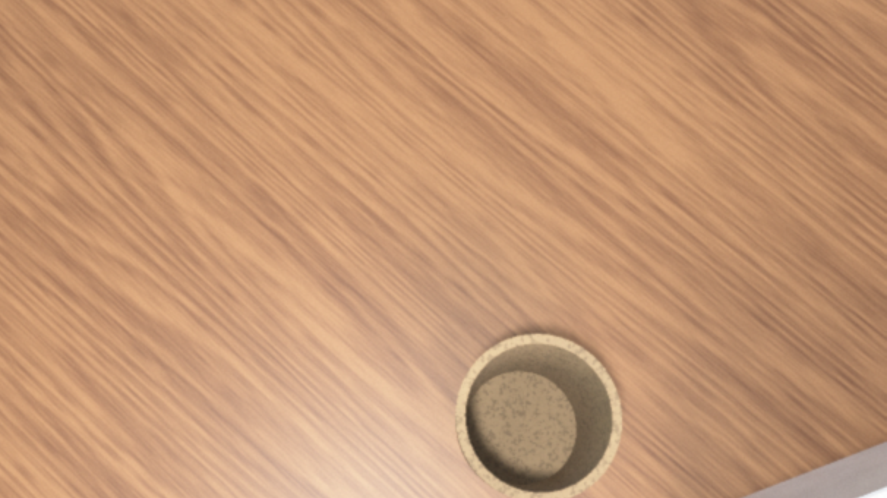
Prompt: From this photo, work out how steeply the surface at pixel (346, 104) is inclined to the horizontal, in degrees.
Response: approx. 0 deg

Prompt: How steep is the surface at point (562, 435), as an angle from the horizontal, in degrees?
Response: approx. 0 deg

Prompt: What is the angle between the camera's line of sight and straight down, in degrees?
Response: approx. 13 deg

